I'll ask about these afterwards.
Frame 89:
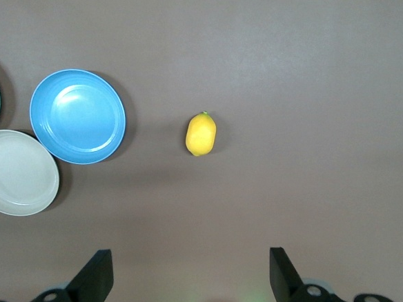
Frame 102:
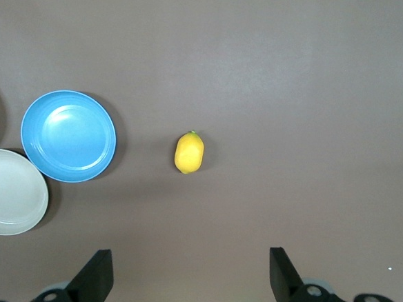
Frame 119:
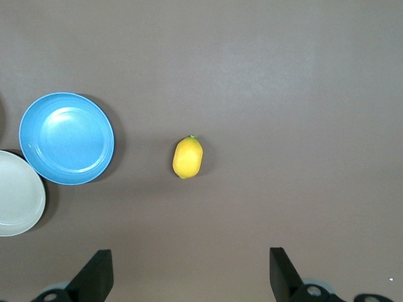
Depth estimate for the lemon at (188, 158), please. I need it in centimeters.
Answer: 52.0
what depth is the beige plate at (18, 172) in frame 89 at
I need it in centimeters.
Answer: 60.1
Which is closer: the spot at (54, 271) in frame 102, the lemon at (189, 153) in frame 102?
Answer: lemon at (189, 153) in frame 102
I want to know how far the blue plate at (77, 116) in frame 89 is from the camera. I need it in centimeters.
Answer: 57.3
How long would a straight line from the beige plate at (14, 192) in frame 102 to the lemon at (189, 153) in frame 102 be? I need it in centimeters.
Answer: 41.1
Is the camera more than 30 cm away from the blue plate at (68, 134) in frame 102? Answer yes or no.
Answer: Yes.
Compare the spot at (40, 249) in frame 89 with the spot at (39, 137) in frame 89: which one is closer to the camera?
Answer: spot at (39, 137) in frame 89
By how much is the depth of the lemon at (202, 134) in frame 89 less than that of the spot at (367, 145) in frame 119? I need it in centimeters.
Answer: 7.8
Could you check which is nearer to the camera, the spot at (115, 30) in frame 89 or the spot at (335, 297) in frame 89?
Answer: spot at (335, 297) in frame 89
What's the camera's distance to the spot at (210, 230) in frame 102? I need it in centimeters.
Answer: 63.1
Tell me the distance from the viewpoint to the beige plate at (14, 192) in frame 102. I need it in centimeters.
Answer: 60.2
